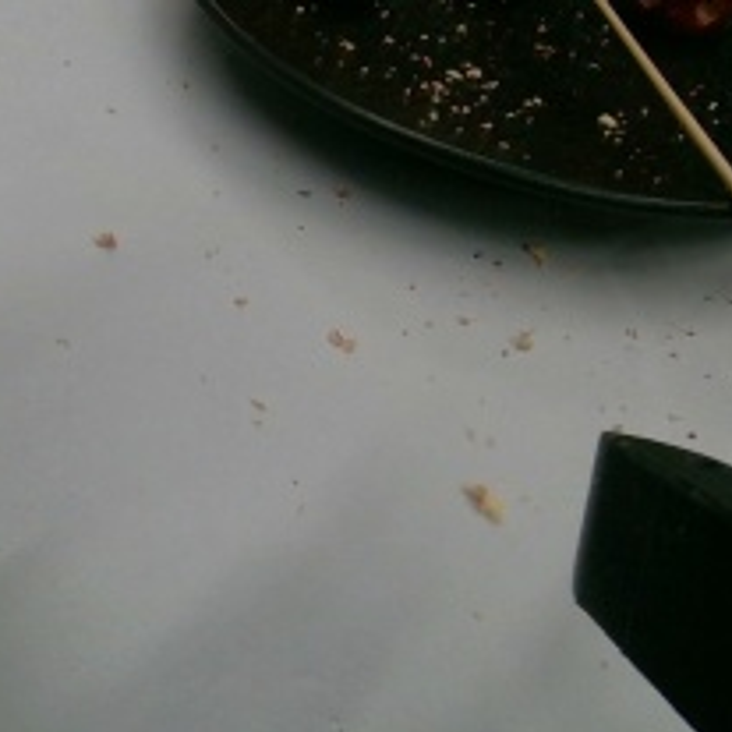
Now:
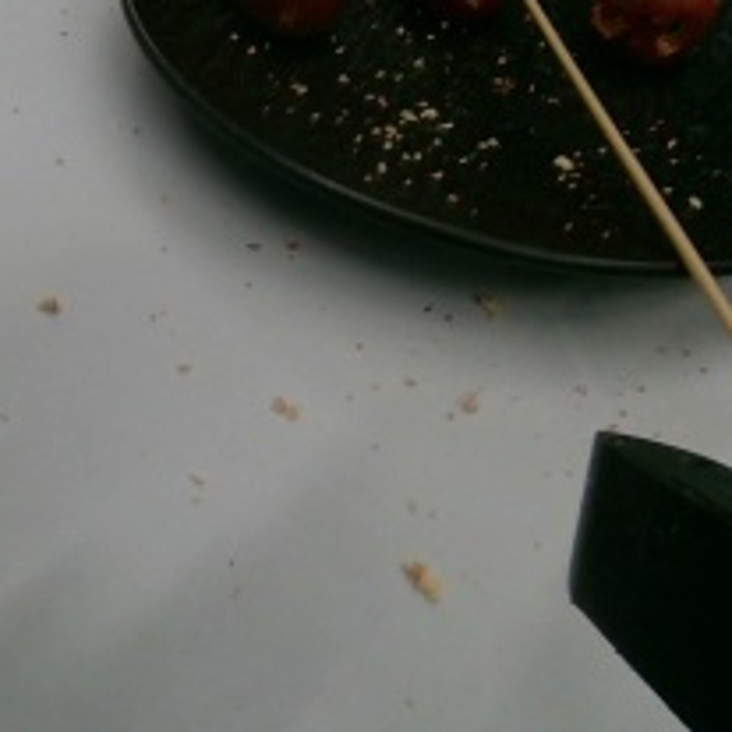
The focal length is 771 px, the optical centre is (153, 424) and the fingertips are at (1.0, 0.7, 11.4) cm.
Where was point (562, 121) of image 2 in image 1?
[604, 84]
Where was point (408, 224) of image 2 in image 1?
[463, 161]
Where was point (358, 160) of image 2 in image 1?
[410, 109]
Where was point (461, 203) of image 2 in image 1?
[512, 149]
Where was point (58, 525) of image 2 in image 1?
[121, 443]
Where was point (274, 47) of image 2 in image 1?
[321, 9]
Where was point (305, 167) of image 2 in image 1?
[361, 107]
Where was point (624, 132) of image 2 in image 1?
[675, 90]
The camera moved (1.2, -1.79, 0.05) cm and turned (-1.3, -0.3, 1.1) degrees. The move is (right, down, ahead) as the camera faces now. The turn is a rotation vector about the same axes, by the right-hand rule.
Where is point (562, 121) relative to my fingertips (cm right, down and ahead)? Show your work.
Match in image 1: (604, 84)
Lens distortion: small
Without the rotation = (604, 84) rotated by (1.3, 0.3, -1.1) degrees = (607, 53)
Shift in y = 53 − 121 = -68 px
Pixels from centre = 53 − 424 = -371 px
Depth = (focal length × move down − pixels from centre × move ahead) ÷ shift = (771 × (-1.79) − (-371) × 0.05) ÷ (-68) = (-1380.09 − (-18.55)) ÷ (-68) = -1361.54 ÷ (-68) = 20.0 cm
Right of the camera ≈ 10.7 cm
Down from the camera ≈ -8.0 cm
Offset = (right, down, depth) − fingertips = (10.7, -8.0, 20.0) − (1.0, 0.7, 11.4) = (9.7, -8.7, 8.6) cm
Between the fingers? no
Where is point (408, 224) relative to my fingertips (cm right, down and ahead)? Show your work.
Match in image 1: (463, 161)
Lens distortion: small
Without the rotation = (463, 161) rotated by (1.3, 0.3, -1.1) degrees = (465, 135)
Shift in y = 135 − 224 = -89 px
Pixels from centre = 135 − 424 = -289 px
Depth = (focal length × move down − pixels from centre × move ahead) ÷ shift = (771 × (-1.79) − (-289) × 0.05) ÷ (-89) = (-1380.09 − (-14.45)) ÷ (-89) = -1365.64 ÷ (-89) = 15.3 cm
Right of the camera = (x − centre x) × depth ÷ focal length = (408 − 153) × 15.3 ÷ 771 = 5.1 cm
Down from the camera = (y − centre y) × depth ÷ focal length = (224 − 424) × 15.3 ÷ 771 = -4.0 cm
Offset = (right, down, depth) − fingertips = (5.1, -4.0, 15.3) − (1.0, 0.7, 11.4) = (4.1, -4.7, 3.9) cm
Between the fingers? no
